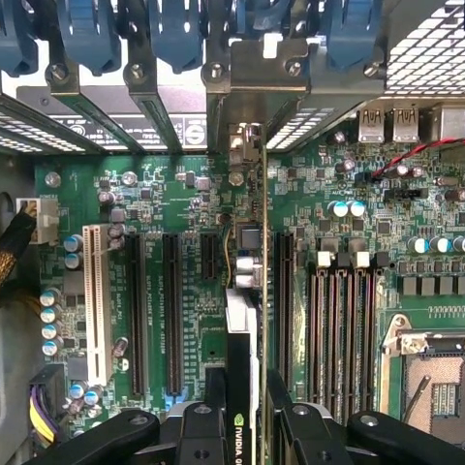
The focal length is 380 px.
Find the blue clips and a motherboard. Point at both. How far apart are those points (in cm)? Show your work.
Blue clips: at (182, 29), depth ≈ 8.5 cm
Motherboard: at (149, 194), depth ≈ 21.0 cm
Gap in the image plane ≈ 3.7 cm
Depth gap = 21.0 − 8.5 = 12.5 cm
Total distance = √(gap in the image plane² + depth gap²) = √(3.7² + 12.5²) = 13.0 cm
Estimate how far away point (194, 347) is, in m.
0.217
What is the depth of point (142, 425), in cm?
9.1
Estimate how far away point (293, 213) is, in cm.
21.2
